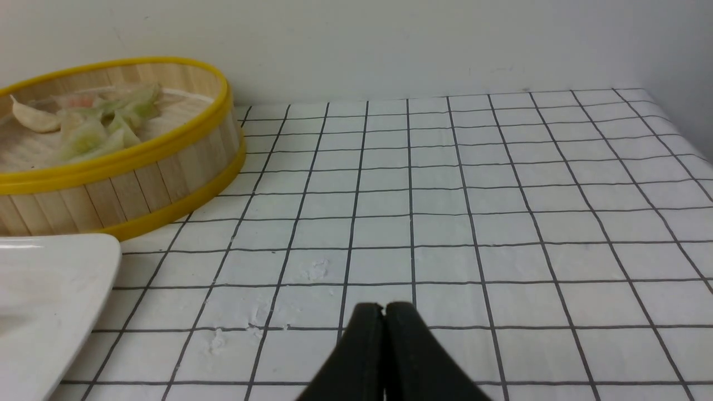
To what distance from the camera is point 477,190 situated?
0.439m

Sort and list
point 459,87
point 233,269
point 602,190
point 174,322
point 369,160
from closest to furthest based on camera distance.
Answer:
point 174,322 < point 233,269 < point 602,190 < point 369,160 < point 459,87

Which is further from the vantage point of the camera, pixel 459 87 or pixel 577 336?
pixel 459 87

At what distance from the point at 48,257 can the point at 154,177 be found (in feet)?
0.313

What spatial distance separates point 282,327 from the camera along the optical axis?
324 millimetres

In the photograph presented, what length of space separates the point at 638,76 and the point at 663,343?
1.305ft

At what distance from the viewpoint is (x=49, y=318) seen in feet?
1.112

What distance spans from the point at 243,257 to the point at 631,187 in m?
0.324

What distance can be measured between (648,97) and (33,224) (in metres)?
0.615

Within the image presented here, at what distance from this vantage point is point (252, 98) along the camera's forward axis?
2.030 ft

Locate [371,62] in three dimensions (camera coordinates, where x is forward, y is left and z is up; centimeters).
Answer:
(58.7, -0.5, 17.1)

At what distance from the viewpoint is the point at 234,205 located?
1.454 feet

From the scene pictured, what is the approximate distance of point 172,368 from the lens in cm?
30.4

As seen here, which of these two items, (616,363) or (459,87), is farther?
(459,87)

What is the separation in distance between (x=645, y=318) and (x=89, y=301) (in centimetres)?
36.1

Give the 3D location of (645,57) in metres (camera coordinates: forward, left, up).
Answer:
(0.574, -0.314, 0.172)

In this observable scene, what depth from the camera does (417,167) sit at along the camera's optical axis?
0.478 meters

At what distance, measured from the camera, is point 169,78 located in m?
0.577

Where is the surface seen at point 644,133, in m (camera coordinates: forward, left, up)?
(0.502, -0.274, 0.075)

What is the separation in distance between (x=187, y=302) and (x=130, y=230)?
0.104m

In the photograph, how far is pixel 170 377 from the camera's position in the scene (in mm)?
298

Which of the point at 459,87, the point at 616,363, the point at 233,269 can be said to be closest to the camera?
the point at 616,363

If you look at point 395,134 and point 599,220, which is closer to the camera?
point 599,220
